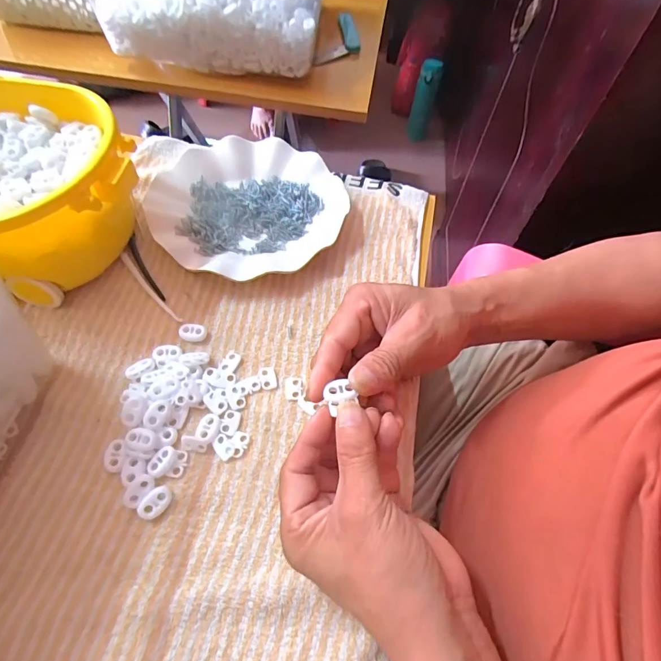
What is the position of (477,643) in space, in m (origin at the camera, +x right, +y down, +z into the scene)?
(0.071, 0.152, 0.205)

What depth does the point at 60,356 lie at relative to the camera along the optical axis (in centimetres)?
33.0

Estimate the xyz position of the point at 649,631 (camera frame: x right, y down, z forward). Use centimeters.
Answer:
(13.4, 12.6, 17.8)

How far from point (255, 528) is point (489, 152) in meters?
1.196

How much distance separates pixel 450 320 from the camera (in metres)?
0.279

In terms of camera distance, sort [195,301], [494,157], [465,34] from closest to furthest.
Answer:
[195,301] < [494,157] < [465,34]

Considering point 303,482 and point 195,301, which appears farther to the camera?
point 195,301

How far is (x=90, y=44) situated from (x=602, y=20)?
2.144ft

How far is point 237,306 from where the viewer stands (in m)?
0.364

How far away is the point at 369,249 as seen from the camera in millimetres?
412

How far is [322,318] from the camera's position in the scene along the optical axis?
1.204 ft

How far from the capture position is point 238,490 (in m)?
0.288

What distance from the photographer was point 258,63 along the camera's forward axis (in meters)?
0.535

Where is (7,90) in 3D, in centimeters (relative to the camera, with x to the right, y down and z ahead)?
(-27.2, -20.1, 34.7)

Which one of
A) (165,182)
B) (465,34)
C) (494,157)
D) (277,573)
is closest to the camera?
(277,573)

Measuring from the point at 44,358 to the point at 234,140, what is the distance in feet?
0.932

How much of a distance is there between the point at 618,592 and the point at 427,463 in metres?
0.204

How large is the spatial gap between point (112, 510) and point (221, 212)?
274 millimetres

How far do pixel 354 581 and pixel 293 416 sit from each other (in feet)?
0.431

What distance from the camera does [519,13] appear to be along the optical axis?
1.964 ft

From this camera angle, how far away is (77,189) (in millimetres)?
288

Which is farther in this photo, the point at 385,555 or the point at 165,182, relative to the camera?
the point at 165,182

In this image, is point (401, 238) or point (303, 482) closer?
point (303, 482)
